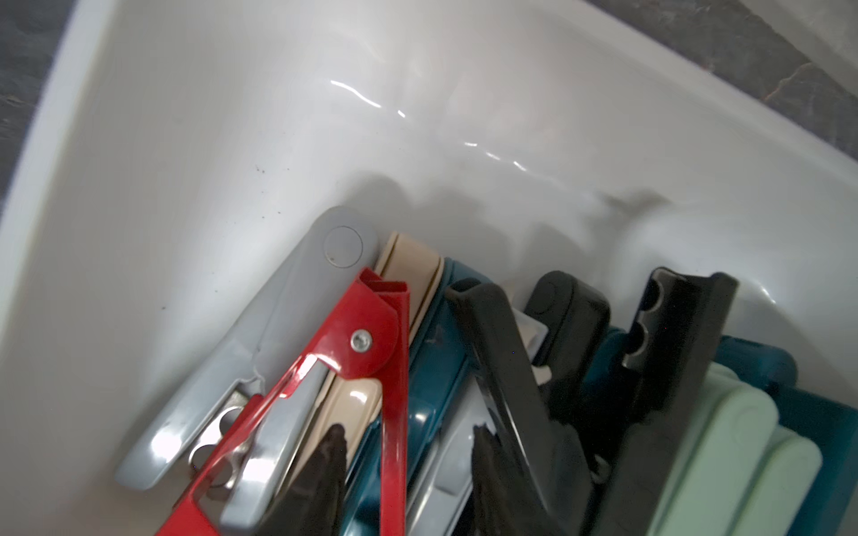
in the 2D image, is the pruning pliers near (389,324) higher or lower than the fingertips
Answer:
Higher
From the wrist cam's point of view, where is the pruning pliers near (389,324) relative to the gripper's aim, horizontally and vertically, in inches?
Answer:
Left: 0.3 inches, up: 1.1 inches
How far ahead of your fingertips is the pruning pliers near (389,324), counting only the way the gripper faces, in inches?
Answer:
About 0.8 inches
